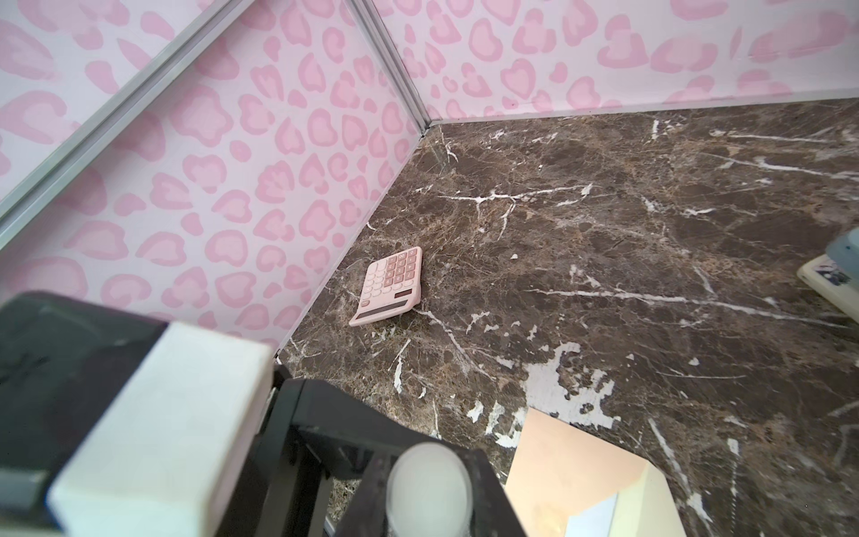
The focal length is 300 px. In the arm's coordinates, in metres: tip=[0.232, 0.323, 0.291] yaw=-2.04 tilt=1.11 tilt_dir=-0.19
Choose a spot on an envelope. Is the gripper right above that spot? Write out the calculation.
Envelope: at (571, 464)
Going straight down, the gripper lands at: (559, 463)
Error right in the image ≈ 0.011 m
Error up in the image ≈ -0.001 m
Image right, in the arm's axes = (cos(yaw), sin(yaw)) = (cos(-2.04), sin(-2.04)) = (-0.452, -0.892)
Image up, in the arm's axes = (-sin(yaw), cos(yaw)) = (0.892, -0.452)
Move = error right × image right + error up × image up = 0.011 × (-0.452, -0.892) + (-0.001) × (0.892, -0.452) = (-0.006, -0.009) m
New position = tip + move = (0.232, 0.323) + (-0.006, -0.009) = (0.226, 0.314) m
Distance to move = √((-0.006)² + (-0.009)²) = 0.011 m
Lined up (within 0.02 m)? 0.011 < 0.02, so yes
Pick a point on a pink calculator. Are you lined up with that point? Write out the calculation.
Pink calculator: at (390, 285)
Going straight down, the gripper lands at: (559, 463)
Error right in the image ≈ -0.217 m
Error up in the image ≈ 0.249 m
Image right, in the arm's axes = (cos(yaw), sin(yaw)) = (cos(-2.04), sin(-2.04)) = (-0.452, -0.892)
Image up, in the arm's axes = (-sin(yaw), cos(yaw)) = (0.892, -0.452)
Move = error right × image right + error up × image up = -0.217 × (-0.452, -0.892) + 0.249 × (0.892, -0.452) = (0.320, 0.081) m
New position = tip + move = (0.232, 0.323) + (0.320, 0.081) = (0.552, 0.404) m
Distance to move = √(0.320² + 0.081²) = 0.330 m
Lined up (within 0.02 m)? 0.330 ≥ 0.02, so no
